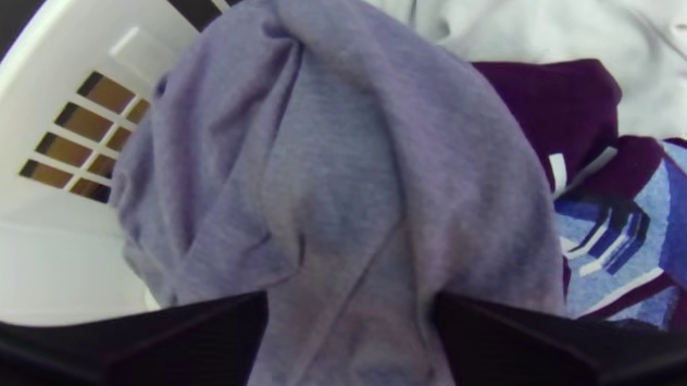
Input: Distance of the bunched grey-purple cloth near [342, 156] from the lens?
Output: 101 millimetres
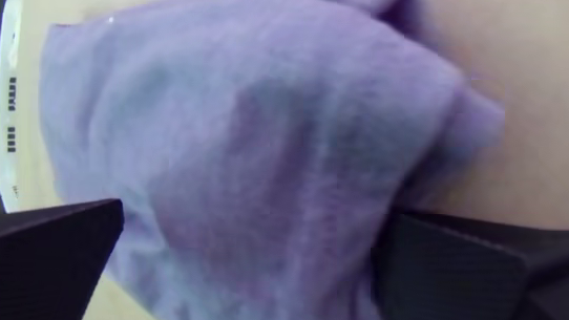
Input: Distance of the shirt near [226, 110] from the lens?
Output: 95 millimetres
